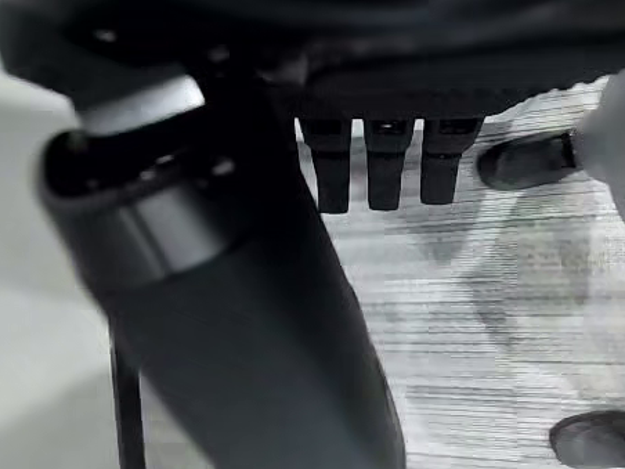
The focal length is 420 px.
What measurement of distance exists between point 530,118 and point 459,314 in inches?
11.05

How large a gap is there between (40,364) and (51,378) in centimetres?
3.0

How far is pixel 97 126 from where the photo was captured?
0.051m

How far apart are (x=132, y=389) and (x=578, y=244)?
75.0 cm

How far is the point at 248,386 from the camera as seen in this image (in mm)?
64

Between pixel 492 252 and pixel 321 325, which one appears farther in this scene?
pixel 492 252

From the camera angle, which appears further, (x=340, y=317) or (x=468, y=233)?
(x=468, y=233)

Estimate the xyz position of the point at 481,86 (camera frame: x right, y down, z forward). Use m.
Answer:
(0.030, -0.026, 0.070)

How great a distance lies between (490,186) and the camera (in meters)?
0.528

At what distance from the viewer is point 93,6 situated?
1.95 inches

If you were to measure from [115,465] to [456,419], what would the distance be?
0.563 meters

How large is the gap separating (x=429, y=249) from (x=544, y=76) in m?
0.535

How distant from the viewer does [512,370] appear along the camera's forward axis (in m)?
0.570

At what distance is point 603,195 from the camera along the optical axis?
499 mm

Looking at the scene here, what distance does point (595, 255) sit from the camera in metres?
0.513

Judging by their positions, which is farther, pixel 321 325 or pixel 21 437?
pixel 21 437

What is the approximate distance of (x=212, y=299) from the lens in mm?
55

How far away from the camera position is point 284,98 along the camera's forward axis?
6.9cm

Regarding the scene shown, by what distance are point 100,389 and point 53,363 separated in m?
0.104

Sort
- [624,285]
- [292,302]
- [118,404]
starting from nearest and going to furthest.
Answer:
[292,302]
[624,285]
[118,404]

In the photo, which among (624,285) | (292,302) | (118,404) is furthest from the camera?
(118,404)

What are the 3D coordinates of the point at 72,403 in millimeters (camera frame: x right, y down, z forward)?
(-357, 251, 665)

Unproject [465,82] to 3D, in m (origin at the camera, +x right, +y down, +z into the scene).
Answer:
(0.026, -0.026, 0.068)
